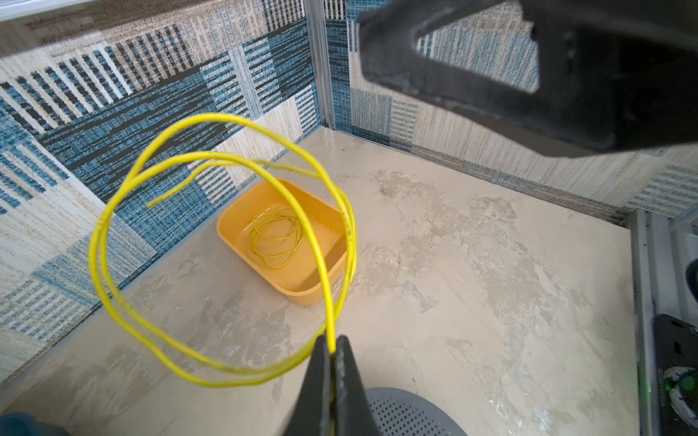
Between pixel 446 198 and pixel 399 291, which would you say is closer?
pixel 399 291

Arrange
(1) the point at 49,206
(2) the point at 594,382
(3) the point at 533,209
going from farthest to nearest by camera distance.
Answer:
(3) the point at 533,209, (1) the point at 49,206, (2) the point at 594,382

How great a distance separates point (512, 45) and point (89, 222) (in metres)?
0.771

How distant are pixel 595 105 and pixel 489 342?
0.366 metres

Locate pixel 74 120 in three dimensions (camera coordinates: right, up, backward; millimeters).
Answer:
(-373, 121, -349)

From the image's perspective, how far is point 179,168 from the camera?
0.491 meters

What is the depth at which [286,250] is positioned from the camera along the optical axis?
469 mm

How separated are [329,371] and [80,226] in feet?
1.720

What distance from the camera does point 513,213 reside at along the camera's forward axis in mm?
481

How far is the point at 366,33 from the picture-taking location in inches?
2.82

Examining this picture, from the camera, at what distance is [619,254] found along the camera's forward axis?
409 millimetres

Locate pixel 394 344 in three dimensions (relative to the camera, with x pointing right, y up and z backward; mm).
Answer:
(87, -182, -355)

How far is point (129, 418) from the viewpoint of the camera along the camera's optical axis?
32.6cm

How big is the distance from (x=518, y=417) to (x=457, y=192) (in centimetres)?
36.1

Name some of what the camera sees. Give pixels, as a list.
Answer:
- yellow cable (92, 251)

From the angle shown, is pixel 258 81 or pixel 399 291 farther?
pixel 258 81

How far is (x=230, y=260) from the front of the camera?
0.471 meters

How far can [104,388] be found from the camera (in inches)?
13.88
